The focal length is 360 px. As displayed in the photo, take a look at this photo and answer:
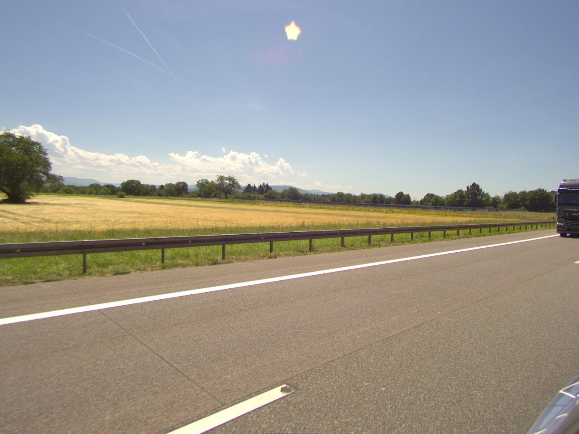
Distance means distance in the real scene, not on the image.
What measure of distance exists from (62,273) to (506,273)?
1062 centimetres

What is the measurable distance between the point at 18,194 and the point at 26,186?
5605mm

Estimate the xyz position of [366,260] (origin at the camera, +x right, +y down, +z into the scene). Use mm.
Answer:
(2315, 1262, 10914)

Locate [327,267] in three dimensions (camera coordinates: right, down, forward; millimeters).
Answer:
(998, 1286, 9560)

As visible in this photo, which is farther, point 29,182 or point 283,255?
point 29,182

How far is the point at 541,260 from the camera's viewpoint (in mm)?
11165

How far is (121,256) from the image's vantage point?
450 inches

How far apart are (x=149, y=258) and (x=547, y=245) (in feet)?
55.2

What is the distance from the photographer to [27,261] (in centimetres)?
943

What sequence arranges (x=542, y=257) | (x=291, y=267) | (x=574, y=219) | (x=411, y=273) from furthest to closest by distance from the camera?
(x=574, y=219) > (x=542, y=257) > (x=291, y=267) > (x=411, y=273)

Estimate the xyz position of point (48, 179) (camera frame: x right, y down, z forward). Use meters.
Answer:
(-44.14, -6.68, 64.90)

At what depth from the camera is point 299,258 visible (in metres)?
11.1

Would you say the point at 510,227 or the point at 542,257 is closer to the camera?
the point at 542,257

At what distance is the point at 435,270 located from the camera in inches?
358

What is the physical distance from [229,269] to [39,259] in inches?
222

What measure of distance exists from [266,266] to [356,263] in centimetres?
256

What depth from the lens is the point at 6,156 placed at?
57.1 m

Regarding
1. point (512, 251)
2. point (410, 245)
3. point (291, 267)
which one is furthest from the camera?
point (410, 245)

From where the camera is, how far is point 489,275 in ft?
27.8

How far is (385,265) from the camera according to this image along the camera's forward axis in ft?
32.6

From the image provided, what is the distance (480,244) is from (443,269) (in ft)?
28.1

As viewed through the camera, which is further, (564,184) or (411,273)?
(564,184)

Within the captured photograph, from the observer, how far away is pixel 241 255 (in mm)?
11718
